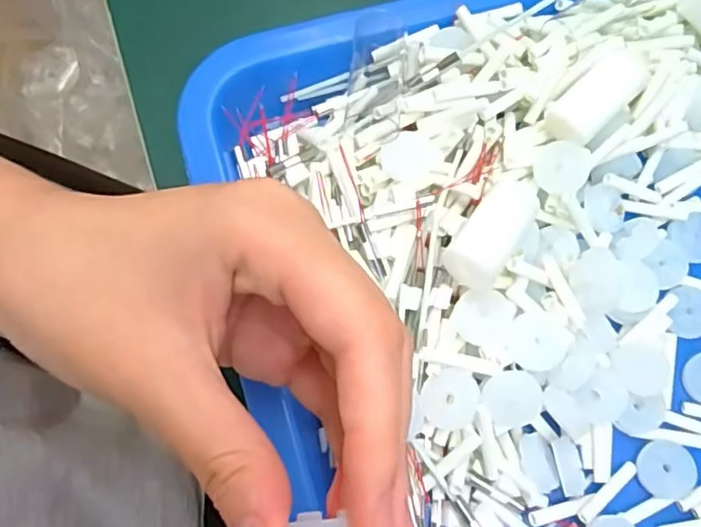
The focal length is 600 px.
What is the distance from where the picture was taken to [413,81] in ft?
0.767

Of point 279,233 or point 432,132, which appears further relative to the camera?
point 432,132

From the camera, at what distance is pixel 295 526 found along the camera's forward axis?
0.426 feet

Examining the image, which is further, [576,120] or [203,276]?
[576,120]

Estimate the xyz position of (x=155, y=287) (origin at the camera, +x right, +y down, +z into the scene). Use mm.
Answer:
(-44, 5, 144)

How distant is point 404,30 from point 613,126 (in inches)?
3.69

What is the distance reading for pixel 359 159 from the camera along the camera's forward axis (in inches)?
9.25

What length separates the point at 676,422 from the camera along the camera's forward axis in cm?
22.5

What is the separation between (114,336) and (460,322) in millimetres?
120

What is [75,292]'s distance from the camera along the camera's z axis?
0.148 metres

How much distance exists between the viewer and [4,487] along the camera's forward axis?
11.98 inches

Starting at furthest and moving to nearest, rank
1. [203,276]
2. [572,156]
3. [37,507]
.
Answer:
[37,507]
[572,156]
[203,276]

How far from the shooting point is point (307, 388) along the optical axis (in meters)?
0.176

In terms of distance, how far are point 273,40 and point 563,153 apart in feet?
0.406

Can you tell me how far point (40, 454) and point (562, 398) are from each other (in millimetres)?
264

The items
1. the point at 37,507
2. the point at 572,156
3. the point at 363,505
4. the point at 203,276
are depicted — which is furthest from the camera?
the point at 37,507

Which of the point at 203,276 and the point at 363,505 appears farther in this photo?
the point at 203,276

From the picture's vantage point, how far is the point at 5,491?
305 millimetres

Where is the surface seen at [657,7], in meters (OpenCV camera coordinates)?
(0.133, -0.111, 0.245)

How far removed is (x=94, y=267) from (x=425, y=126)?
0.137m

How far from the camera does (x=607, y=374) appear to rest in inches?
8.71

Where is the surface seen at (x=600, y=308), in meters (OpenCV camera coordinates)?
(0.090, 0.016, 0.208)

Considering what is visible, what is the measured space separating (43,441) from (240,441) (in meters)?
0.239
